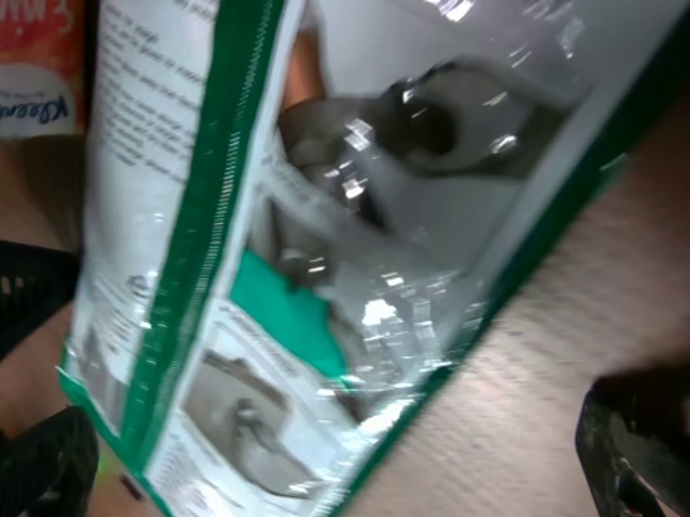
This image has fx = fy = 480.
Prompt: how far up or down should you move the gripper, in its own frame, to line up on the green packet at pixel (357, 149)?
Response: up by 5.2 cm

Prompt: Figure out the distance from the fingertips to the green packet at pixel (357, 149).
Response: about 5.9 cm

